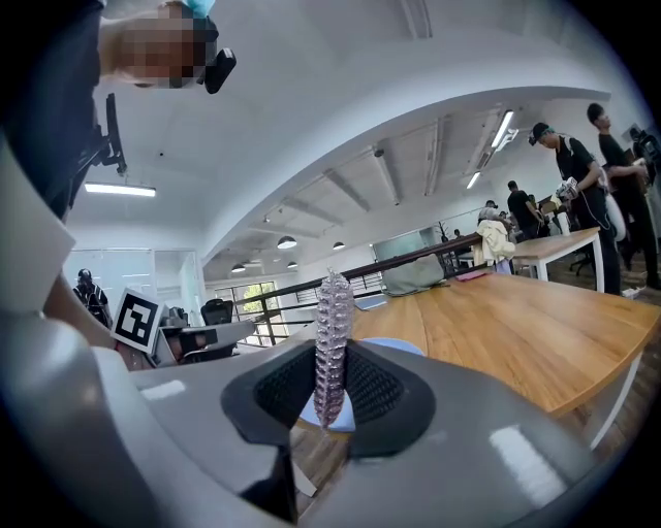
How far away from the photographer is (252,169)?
2008 mm

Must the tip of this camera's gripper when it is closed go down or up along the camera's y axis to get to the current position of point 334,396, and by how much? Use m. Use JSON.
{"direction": "down", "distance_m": 0.041}

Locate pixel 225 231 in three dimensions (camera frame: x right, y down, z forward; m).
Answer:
(-1.812, -0.550, 2.375)

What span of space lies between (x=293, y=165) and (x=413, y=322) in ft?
6.104

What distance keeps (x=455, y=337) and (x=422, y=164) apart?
14.897 feet

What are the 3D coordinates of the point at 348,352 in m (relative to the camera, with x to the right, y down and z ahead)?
(0.012, 0.058, 0.094)

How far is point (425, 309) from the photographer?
52.8 centimetres

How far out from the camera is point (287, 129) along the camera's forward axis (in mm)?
1654

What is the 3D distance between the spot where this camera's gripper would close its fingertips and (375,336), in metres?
0.403

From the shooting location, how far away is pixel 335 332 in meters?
0.097

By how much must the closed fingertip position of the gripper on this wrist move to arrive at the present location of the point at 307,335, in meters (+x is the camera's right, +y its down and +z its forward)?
(-0.092, 0.253, 0.514)

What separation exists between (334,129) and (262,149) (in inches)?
48.06

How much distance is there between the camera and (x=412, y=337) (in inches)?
14.25

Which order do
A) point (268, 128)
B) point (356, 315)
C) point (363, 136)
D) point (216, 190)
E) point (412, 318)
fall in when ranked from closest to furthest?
point (412, 318) → point (356, 315) → point (363, 136) → point (268, 128) → point (216, 190)

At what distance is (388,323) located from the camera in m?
0.517

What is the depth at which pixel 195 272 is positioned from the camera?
2.799 meters

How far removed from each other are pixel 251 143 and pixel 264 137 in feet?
1.118

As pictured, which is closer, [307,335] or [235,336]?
[235,336]

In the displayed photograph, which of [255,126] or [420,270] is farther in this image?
[255,126]

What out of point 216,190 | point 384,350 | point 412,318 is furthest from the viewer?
point 216,190

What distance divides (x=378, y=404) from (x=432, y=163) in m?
4.784

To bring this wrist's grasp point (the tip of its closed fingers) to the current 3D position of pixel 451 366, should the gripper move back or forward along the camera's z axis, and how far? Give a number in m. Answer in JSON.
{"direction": "back", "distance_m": 0.055}

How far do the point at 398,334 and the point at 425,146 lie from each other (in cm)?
409.6

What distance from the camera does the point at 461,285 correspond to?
65.3 cm

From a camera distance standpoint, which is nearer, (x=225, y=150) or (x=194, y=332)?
(x=194, y=332)

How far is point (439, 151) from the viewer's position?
107.38 inches

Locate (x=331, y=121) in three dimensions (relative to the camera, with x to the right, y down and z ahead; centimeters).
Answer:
(0.3, -153.7, 134.1)
